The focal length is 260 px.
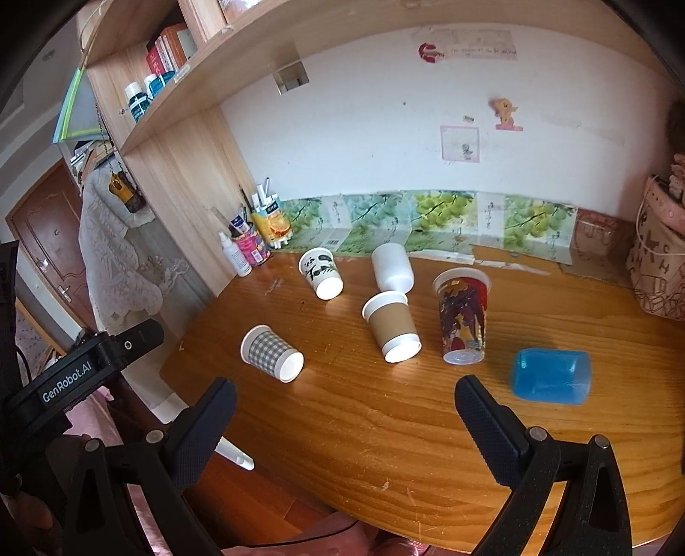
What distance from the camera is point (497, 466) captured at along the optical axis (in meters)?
0.07

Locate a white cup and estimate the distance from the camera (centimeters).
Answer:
[392,267], 43.9 centimeters

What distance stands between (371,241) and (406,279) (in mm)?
206

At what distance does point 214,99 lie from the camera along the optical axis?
0.41 metres

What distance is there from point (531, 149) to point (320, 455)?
590 mm

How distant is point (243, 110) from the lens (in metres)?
0.50

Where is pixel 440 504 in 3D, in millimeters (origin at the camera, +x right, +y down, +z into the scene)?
(108, 231, 222)

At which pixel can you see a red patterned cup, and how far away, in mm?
[463, 314], 315 mm

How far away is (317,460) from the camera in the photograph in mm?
303

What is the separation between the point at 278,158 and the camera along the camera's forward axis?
584 mm

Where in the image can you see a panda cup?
(321,274)

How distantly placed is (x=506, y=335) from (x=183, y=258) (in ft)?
2.46

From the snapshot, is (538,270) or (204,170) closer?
(538,270)

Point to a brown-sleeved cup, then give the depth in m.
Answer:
(392, 327), 0.349 m

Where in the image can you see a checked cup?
(272,353)

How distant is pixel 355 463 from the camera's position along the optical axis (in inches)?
11.38

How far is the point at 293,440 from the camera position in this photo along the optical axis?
13.04 inches

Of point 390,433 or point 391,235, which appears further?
point 391,235

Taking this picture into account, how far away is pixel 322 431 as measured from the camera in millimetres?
331

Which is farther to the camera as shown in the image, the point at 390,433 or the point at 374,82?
the point at 374,82

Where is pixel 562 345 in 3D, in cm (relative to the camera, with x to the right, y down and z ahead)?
(32.5, 6.5, 29.5)

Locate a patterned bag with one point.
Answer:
(659, 265)

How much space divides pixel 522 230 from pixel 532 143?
0.19m
